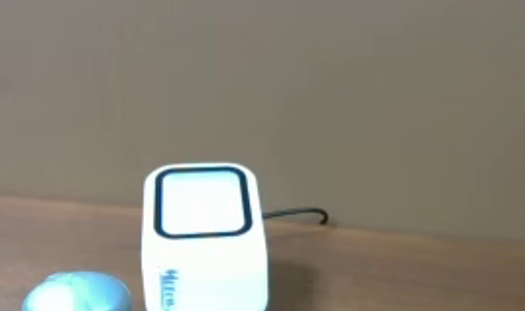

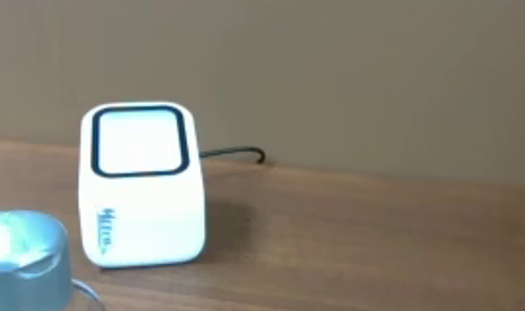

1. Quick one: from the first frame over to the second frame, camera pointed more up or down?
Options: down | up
down
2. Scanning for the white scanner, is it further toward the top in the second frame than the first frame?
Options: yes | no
yes
